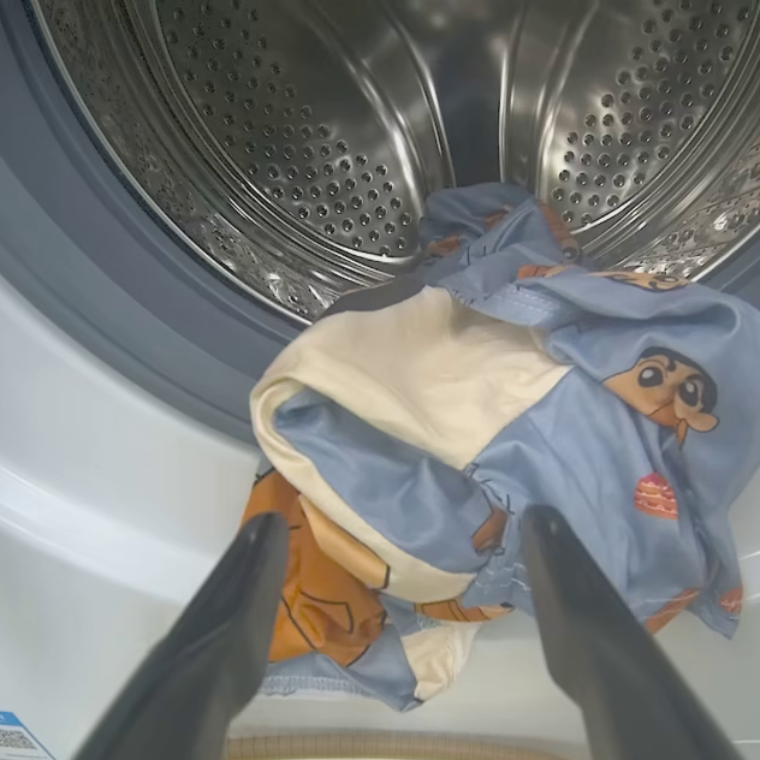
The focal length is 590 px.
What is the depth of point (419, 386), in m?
0.190
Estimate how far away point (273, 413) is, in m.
0.173
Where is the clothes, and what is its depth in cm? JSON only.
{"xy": [566, 469], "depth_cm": 18.2}
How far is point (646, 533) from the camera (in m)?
0.186
